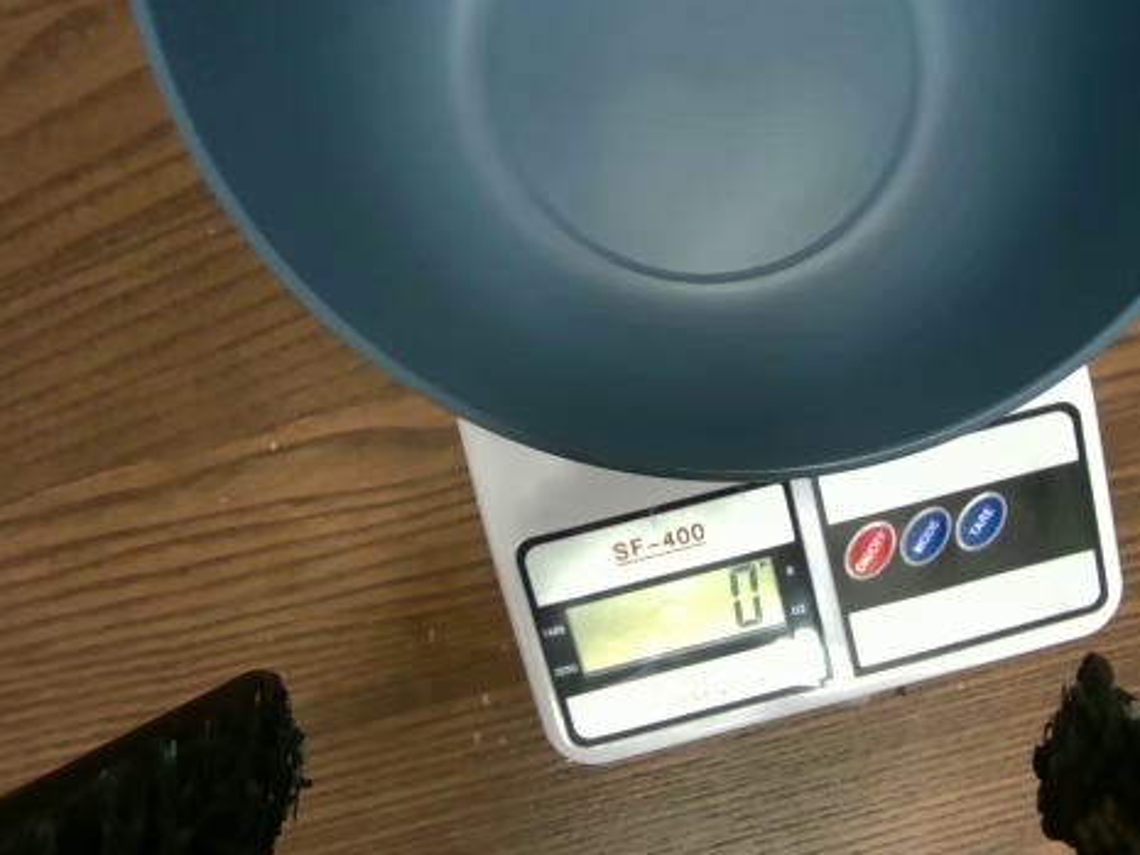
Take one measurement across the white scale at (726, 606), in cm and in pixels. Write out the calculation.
Actual span ≈ 15.2 cm
Edges: (505, 597), (1108, 500)
Span in pixels = √((1108 - 505)² + (597 - 500)²) = 611 px
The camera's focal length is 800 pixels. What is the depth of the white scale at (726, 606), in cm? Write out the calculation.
Depth = focal length × actual span / span in pixels = 800 × 15.2 / 611 = 19.9 cm
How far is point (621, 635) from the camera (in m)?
0.197
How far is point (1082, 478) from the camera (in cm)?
19.8
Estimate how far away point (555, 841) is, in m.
0.215
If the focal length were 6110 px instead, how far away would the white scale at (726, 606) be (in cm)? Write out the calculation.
Depth = focal length × actual span / span in pixels = 6110 × 15.2 / 611 = 152.0 cm
